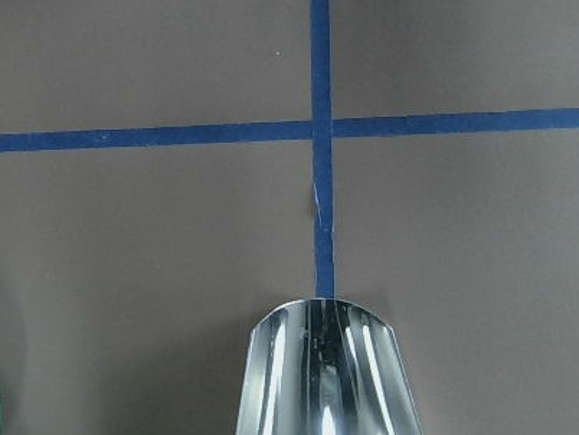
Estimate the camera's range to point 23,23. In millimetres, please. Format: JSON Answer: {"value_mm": 363}
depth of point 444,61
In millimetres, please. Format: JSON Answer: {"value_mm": 355}
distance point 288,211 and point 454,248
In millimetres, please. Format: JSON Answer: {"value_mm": 87}
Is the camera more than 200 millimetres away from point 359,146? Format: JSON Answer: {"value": true}
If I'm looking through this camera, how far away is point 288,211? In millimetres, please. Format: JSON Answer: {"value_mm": 356}
